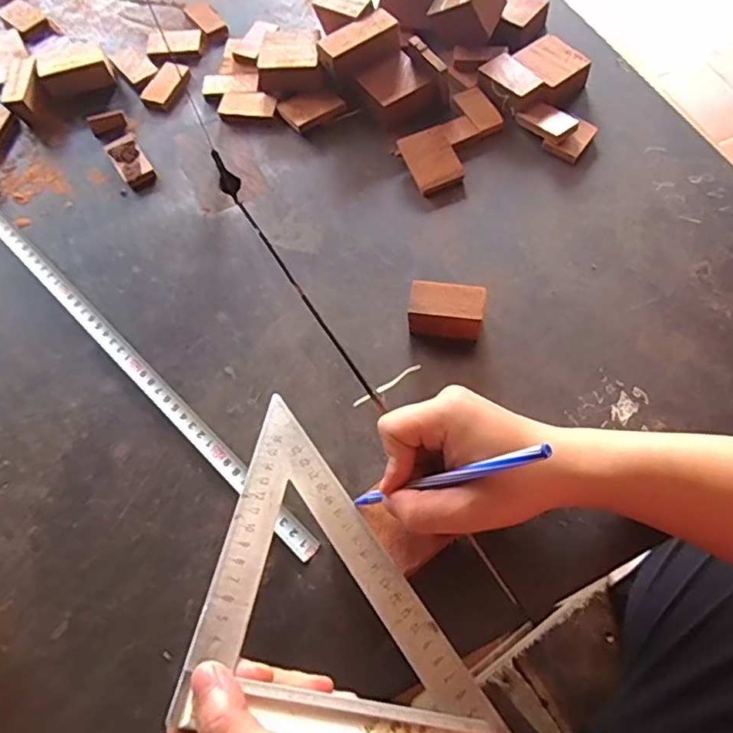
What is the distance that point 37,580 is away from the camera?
0.405 metres

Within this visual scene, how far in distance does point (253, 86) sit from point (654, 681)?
0.655m

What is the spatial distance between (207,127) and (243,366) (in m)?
0.264

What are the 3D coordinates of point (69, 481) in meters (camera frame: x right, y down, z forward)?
(-0.206, 0.080, 0.432)

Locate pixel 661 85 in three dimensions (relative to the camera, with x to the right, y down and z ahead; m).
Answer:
(0.922, -0.877, 1.690)

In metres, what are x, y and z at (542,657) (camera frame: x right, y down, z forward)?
(0.181, 0.296, 0.594)

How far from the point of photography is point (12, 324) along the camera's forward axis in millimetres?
489

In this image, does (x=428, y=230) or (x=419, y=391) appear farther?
(x=428, y=230)

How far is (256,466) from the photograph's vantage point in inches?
14.90

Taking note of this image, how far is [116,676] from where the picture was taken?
1.227ft

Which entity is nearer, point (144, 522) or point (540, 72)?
point (144, 522)

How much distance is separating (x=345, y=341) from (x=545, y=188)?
23.1 cm

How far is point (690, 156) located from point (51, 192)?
1.935ft

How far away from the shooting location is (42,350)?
0.476 metres

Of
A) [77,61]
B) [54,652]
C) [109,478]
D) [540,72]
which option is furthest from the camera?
[77,61]

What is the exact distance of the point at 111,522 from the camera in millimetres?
417

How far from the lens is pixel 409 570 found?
1.175 feet

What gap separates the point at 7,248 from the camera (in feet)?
1.686

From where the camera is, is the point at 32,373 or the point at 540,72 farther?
the point at 540,72

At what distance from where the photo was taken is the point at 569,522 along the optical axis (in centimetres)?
37.6

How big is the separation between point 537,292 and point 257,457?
0.827ft

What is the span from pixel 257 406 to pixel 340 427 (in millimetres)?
65

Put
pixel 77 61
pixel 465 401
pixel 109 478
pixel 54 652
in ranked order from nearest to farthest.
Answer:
pixel 465 401 < pixel 54 652 < pixel 109 478 < pixel 77 61
